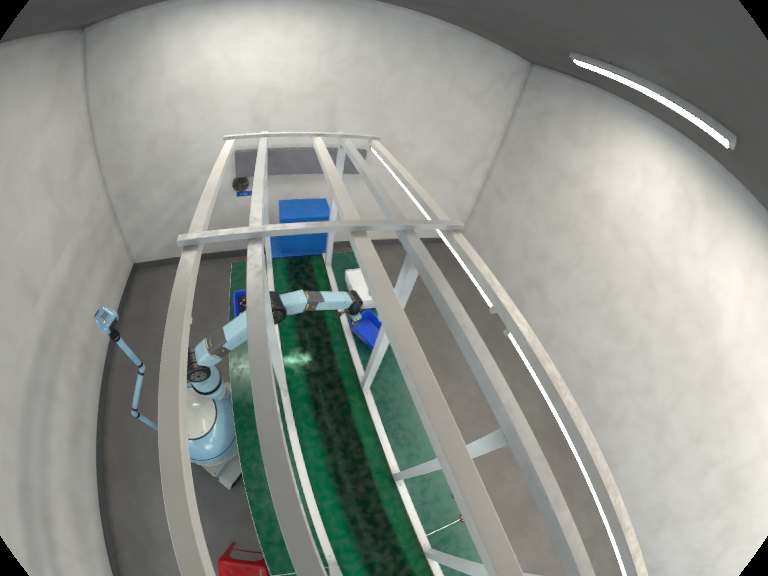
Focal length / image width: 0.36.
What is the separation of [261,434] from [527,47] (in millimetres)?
3000

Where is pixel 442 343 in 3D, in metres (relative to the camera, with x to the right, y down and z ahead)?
(0.597, 0.566, 2.728)

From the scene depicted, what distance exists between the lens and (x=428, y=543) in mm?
916

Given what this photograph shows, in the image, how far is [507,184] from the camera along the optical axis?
9.708 ft

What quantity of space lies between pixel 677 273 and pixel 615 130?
1336 millimetres

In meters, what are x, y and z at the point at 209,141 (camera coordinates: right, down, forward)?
(-1.567, -1.316, 1.883)

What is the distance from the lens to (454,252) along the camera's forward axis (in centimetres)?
88.5

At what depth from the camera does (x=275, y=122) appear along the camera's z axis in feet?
6.613

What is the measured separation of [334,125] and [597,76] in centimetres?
238.8

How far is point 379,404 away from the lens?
141.8cm

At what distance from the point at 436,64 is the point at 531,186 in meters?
1.651

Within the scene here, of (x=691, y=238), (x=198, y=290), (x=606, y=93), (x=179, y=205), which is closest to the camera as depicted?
(x=691, y=238)

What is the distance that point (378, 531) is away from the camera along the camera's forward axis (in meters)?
0.940

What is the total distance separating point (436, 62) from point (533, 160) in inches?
58.13

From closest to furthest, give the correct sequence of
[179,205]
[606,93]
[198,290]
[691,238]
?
[691,238], [606,93], [179,205], [198,290]

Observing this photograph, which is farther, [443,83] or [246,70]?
[443,83]

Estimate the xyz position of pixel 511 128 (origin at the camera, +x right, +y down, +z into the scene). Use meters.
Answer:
(1.536, -1.922, 2.688)

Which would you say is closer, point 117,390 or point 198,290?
point 117,390

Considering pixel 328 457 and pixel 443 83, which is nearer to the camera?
pixel 328 457

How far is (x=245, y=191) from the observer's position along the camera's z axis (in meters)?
2.402

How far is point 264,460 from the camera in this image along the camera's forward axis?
334mm

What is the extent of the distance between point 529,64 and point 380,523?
13.806 feet

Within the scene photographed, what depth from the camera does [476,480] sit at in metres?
0.371
